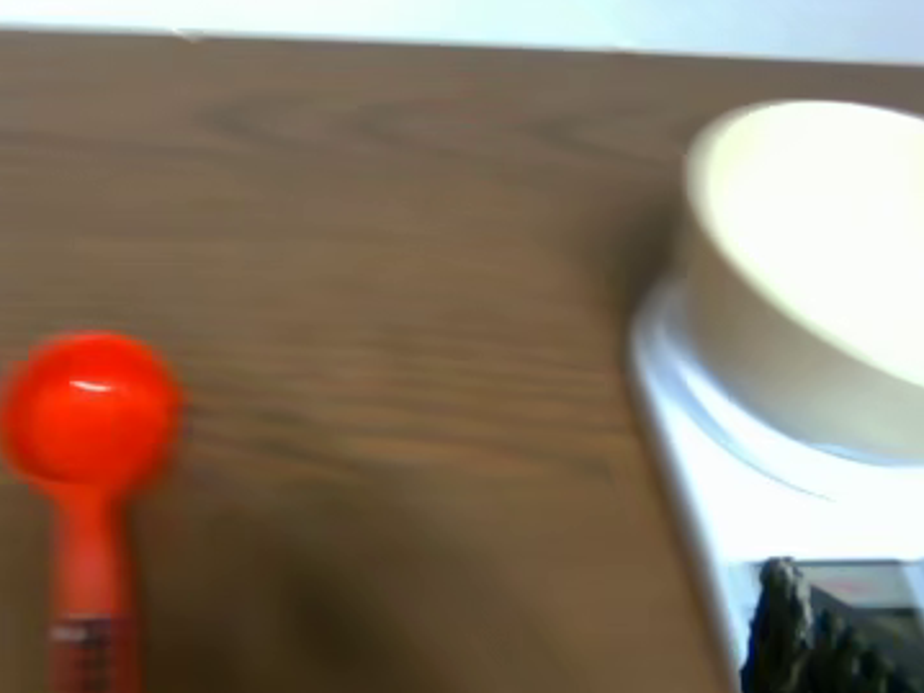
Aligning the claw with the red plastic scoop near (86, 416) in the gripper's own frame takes 10.8 cm left and 9.8 cm down.
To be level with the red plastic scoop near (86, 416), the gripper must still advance 20.3 cm.
